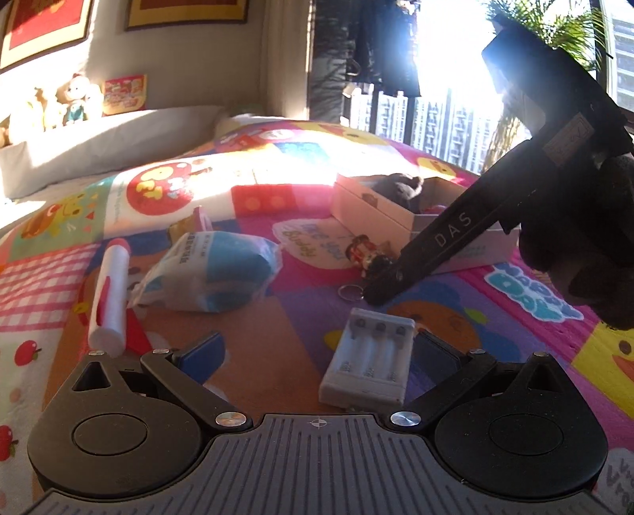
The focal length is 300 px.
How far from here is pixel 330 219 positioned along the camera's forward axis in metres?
0.43

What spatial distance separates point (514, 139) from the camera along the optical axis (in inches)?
60.69

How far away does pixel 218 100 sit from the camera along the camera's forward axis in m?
1.35

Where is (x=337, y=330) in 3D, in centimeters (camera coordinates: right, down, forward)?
(1.5, 5.2, 22.0)

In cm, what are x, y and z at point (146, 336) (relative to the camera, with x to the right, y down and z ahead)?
(-12.8, 5.7, 19.0)

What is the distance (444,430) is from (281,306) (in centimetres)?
19.7

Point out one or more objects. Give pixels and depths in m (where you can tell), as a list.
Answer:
- white marker (108, 293): 0.183 m
- blue-white tissue pack (209, 269): 0.206 m
- figurine keychain (366, 253)
- box (377, 206): 0.318 m
- white battery holder (368, 358): 0.177 m

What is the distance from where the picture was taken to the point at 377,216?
0.32 meters

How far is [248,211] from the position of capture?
0.42 meters

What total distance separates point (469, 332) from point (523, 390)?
6.97 inches

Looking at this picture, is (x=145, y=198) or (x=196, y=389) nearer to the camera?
(x=196, y=389)

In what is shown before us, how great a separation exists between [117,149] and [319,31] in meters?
1.11

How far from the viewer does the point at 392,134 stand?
3134 mm

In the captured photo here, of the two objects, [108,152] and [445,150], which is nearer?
[108,152]

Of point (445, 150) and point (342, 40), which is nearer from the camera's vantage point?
point (342, 40)

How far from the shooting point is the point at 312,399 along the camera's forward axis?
16.3 cm

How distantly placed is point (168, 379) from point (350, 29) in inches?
79.96

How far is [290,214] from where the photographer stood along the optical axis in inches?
17.09
